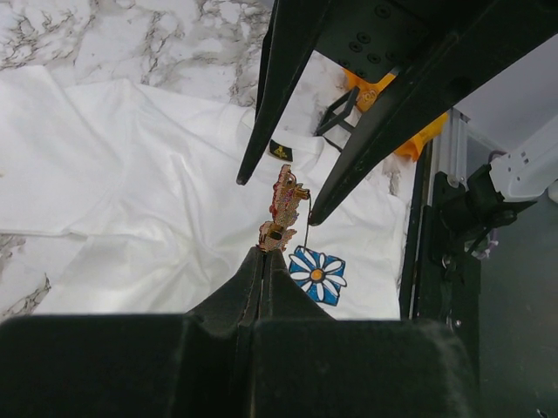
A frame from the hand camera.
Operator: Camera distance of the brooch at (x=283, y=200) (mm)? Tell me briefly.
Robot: Seen from the camera, the brooch at (x=283, y=200) lies at a depth of 148 mm.
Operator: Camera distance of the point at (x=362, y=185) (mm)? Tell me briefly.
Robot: Seen from the camera, the point at (x=362, y=185) lies at a depth of 557 mm.
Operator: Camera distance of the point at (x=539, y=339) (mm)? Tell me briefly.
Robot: Seen from the camera, the point at (x=539, y=339) lies at a depth of 596 mm.
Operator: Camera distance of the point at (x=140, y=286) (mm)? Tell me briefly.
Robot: Seen from the camera, the point at (x=140, y=286) lies at a depth of 356 mm.
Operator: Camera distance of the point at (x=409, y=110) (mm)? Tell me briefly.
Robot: Seen from the camera, the point at (x=409, y=110) lies at a depth of 121 mm.
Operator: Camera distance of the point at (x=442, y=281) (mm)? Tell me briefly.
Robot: Seen from the camera, the point at (x=442, y=281) lies at a depth of 552 mm.
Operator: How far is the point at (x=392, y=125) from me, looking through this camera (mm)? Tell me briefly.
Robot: In this image, the depth of the point at (x=392, y=125) is roughly 125 mm.
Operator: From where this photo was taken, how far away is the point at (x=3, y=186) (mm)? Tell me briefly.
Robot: The z-distance from the camera to the point at (x=3, y=186) is 348 mm.
